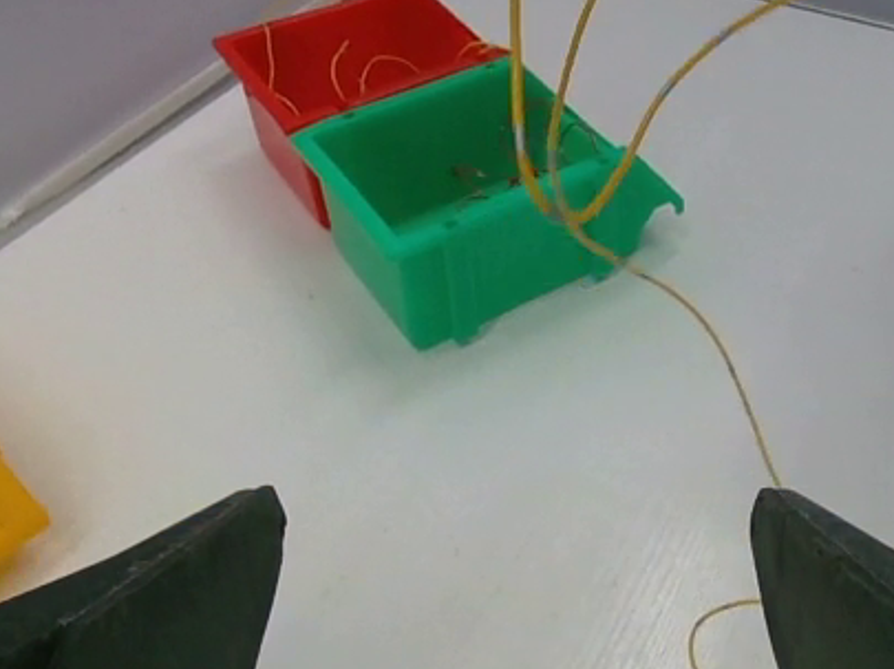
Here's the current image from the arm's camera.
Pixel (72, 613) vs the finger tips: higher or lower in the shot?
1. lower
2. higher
1
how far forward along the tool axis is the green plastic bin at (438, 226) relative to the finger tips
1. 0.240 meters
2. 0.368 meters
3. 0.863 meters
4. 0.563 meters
1
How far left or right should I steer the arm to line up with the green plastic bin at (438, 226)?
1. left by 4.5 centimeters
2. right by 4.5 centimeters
1
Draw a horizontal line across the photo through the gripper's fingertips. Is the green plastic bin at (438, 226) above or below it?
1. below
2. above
2
